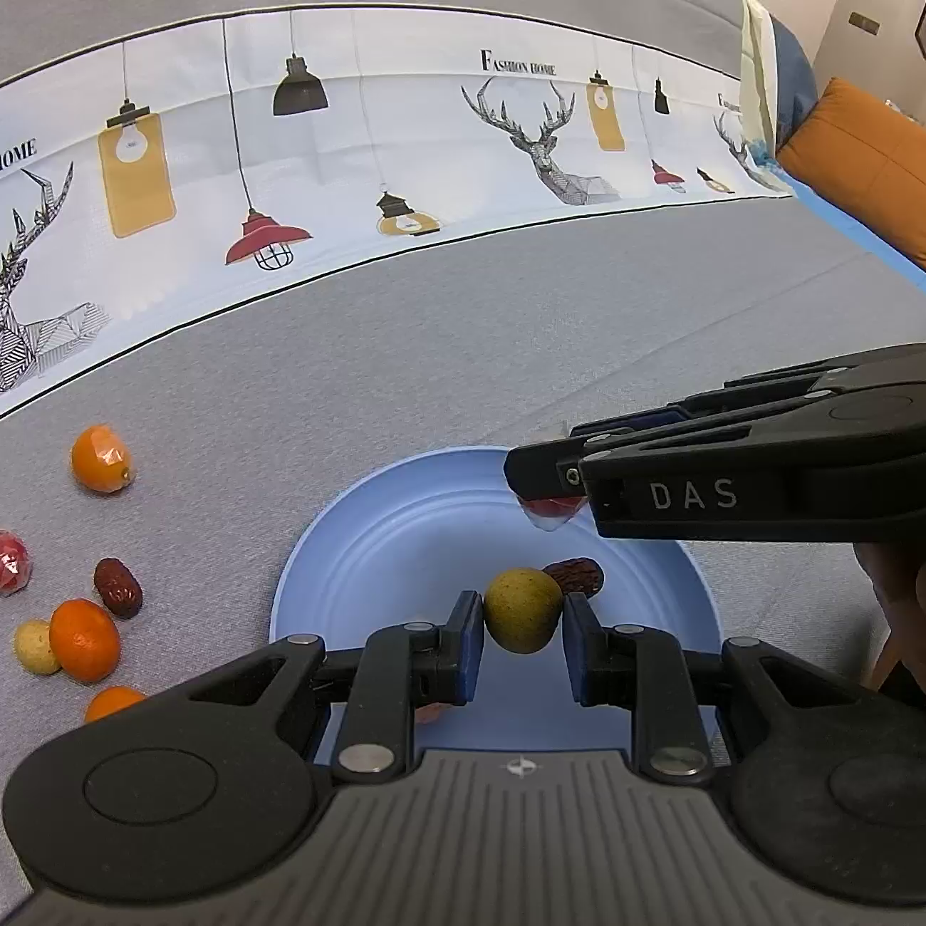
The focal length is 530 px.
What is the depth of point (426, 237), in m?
0.45
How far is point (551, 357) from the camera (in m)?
0.37
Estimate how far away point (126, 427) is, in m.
0.26
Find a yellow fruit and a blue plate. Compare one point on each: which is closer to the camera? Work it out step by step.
Yellow fruit: at (523, 599), depth: about 13.9 cm
Blue plate: at (432, 526), depth: about 25.6 cm
Depths: 13.9 < 25.6
Closer: yellow fruit
